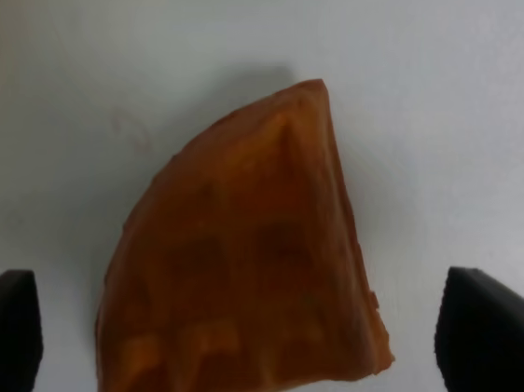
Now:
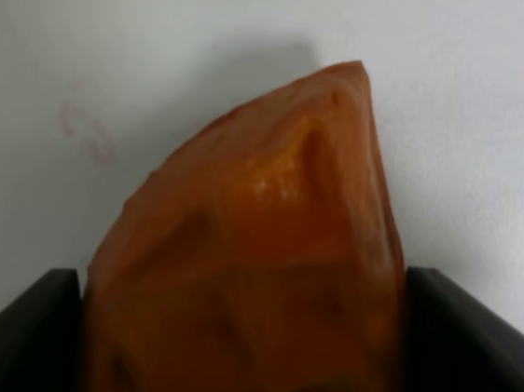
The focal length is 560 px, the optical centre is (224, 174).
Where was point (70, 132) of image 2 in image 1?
[121, 131]
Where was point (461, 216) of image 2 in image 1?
[410, 192]
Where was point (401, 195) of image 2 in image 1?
[366, 176]
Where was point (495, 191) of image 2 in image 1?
[435, 173]
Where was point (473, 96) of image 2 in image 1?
[416, 103]
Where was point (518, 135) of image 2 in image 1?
[451, 132]
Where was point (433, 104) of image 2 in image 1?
[387, 109]
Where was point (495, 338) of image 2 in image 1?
on the gripper
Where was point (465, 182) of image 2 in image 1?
[413, 167]
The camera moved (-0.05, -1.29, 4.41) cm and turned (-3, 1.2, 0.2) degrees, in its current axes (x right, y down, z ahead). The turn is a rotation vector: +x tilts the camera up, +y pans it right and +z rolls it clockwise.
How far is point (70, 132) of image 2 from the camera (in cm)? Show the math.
Match in image 1: (121, 131)
Lens distortion: small
Without the rotation = (121, 131) rotated by (3, -1.2, -0.2) degrees = (108, 102)
Parallax in x = 108 − 70 = 38 px
Pixels from centre = 108 − 224 = -116 px
Depth = (focal length × move right − pixels from centre × move ahead) / parallax = (560 × (-0.05) − (-116) × 4.41) / 38 = (-28 − (-511.56)) / 38 = 483.56 / 38 = 12.7 cm
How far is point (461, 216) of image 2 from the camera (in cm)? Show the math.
Match in image 1: (410, 192)
Lens distortion: small
Without the rotation = (410, 192) rotated by (3, -1.2, -0.2) degrees = (397, 162)
Parallax in x = 397 − 461 = -64 px
Pixels from centre = 397 − 224 = 173 px
Depth = (focal length × move right − pixels from centre × move ahead) / parallax = (560 × (-0.05) − 173 × 4.41) / (-64) = (-28 − 762.93) / (-64) = -790.93 / (-64) = 12.4 cm
